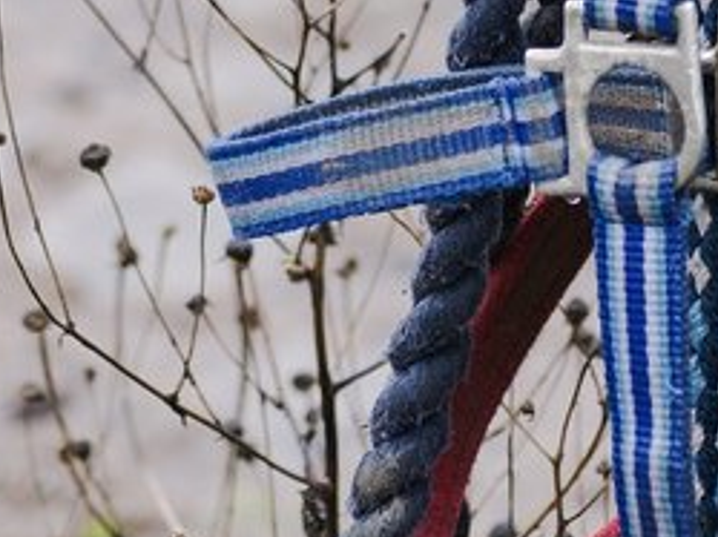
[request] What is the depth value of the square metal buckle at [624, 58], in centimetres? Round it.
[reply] It's roughly 109 centimetres from the lens.
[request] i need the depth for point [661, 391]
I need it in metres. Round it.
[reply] Point [661, 391] sits about 1.10 metres away.
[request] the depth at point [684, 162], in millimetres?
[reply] Close to 1089 millimetres.
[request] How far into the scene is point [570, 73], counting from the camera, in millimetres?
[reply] Somewhere near 1099 millimetres.
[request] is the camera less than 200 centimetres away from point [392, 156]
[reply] yes
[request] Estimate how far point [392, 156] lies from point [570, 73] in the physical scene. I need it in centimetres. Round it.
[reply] About 6 centimetres, straight-line.
